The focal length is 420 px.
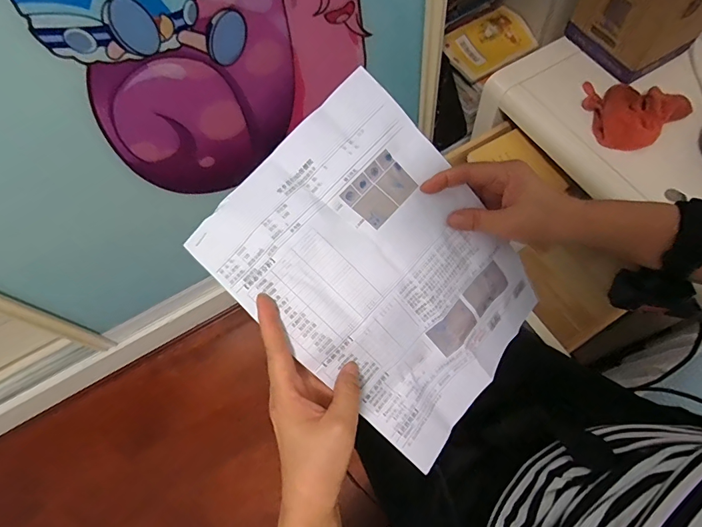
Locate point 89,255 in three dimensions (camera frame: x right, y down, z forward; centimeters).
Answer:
(-53.2, -1.7, 89.9)

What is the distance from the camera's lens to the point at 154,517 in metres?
0.967

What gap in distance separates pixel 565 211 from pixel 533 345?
0.320m

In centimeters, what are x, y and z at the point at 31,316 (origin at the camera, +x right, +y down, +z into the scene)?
(-58.8, 9.8, 82.1)

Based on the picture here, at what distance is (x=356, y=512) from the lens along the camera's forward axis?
51.2 centimetres

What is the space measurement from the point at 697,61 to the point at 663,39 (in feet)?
0.280

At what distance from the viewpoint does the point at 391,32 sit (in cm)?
82.4

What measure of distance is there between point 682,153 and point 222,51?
78.6 cm

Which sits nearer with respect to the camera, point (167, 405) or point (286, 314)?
point (286, 314)

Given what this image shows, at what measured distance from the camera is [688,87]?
2.470 ft

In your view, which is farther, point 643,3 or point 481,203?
point 643,3

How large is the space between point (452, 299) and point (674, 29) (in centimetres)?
84.6

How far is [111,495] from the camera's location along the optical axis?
988mm

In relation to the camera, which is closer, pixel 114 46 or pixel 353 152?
pixel 353 152

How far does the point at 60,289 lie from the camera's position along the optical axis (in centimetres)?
88.3

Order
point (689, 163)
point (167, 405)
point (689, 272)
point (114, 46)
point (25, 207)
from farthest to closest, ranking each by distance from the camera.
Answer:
point (167, 405) > point (25, 207) > point (689, 163) > point (114, 46) > point (689, 272)

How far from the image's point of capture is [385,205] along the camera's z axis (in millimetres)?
349

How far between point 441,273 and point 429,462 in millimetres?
169

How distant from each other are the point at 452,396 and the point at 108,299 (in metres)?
0.842

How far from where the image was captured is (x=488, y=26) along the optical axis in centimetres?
123.5

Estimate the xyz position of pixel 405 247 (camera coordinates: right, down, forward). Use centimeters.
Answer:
(4.6, -1.4, 34.8)

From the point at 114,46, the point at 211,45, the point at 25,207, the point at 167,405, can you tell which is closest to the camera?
the point at 114,46

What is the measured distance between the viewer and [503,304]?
0.397 m
